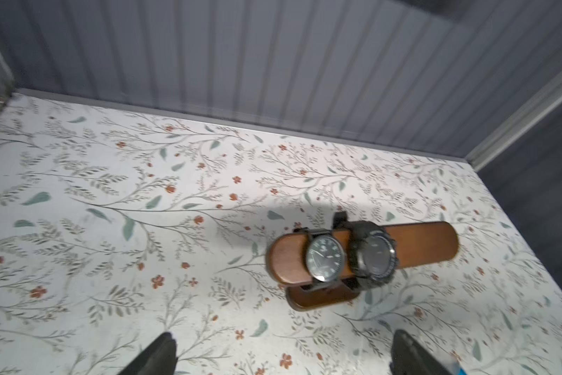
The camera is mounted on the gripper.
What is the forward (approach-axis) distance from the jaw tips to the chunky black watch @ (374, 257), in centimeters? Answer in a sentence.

Ignoring sideways offset, the chunky black watch @ (374, 257) is ahead of the fingertips along the tool axis by 11.9 centimeters.

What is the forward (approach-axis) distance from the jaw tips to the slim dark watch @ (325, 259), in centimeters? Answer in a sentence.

Ignoring sideways offset, the slim dark watch @ (325, 259) is ahead of the fingertips along the tool axis by 11.1 centimeters.

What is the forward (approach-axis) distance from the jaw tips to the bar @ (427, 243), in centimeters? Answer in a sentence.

Ignoring sideways offset, the bar @ (427, 243) is ahead of the fingertips along the tool axis by 16.8 centimeters.

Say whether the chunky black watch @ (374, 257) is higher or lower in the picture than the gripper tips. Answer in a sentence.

The chunky black watch @ (374, 257) is higher in the picture.

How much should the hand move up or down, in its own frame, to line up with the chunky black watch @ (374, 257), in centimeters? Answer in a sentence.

The up/down offset of the chunky black watch @ (374, 257) from the tool axis, in the gripper's own frame, is 5.1 centimeters down.

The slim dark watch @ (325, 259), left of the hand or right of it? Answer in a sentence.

Measured against the claw, the slim dark watch @ (325, 259) lies right.

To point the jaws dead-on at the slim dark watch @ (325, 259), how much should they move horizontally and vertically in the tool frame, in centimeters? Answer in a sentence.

The sideways and vertical offset from the gripper's axis to the slim dark watch @ (325, 259) is 4.2 centimeters to the right and 4.8 centimeters down.

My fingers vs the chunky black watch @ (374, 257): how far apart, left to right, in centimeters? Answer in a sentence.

For the fingers to line up with the chunky black watch @ (374, 257), the hand should shift 9.1 centimeters to the right.

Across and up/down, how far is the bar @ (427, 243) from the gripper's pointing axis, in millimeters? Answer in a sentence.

The sideways and vertical offset from the gripper's axis to the bar @ (427, 243) is 174 millimeters to the right and 70 millimeters down.

